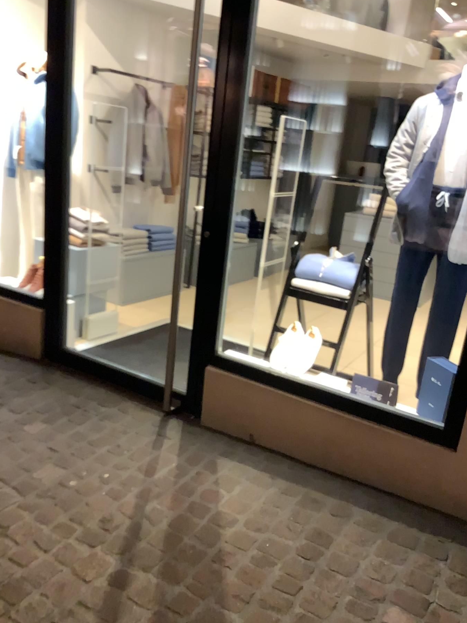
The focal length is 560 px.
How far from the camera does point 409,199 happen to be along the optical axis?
2.57 m

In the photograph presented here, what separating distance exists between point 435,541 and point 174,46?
4424mm

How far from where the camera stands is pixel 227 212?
256cm

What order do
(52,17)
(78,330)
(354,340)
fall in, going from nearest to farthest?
(52,17)
(78,330)
(354,340)

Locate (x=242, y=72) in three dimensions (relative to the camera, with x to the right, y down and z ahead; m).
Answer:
(0.04, -1.03, 2.39)

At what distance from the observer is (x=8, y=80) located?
3861 mm

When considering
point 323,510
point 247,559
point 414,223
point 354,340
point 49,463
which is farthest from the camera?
point 354,340

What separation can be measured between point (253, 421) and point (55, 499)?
94 centimetres

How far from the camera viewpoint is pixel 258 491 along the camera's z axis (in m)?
2.29

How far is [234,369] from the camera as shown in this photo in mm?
2720

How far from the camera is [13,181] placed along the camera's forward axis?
3804 mm

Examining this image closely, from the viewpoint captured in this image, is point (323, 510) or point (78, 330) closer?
point (323, 510)

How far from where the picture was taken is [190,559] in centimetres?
190

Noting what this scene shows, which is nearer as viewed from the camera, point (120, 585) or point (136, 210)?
point (120, 585)

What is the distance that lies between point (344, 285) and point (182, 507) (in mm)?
1367

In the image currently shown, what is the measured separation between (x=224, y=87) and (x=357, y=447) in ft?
5.40

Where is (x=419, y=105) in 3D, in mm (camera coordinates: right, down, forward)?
(851, -938, 2541)

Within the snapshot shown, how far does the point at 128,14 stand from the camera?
14.3ft

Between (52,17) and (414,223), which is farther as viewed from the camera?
(52,17)

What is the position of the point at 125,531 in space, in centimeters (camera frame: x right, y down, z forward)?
(-39, 79, 203)

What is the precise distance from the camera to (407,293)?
273 cm

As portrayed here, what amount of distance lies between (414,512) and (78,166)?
3427mm

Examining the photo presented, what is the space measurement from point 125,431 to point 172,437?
23cm
